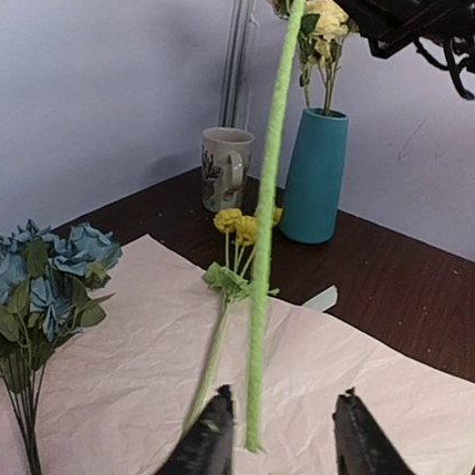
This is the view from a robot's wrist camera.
the teal vase near (313,182) breadth: 8.2 cm
farther from viewpoint the teal vase near (313,182) vs the long stem near (213,358): The teal vase
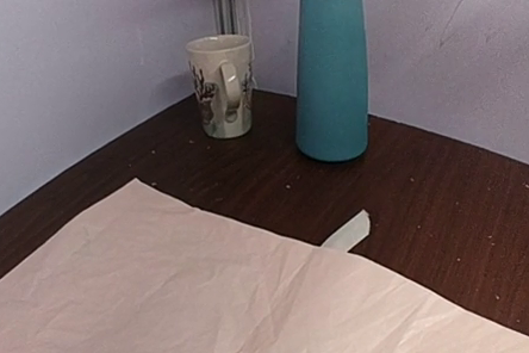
the cream mug near (219,57) breadth: 8.1 cm
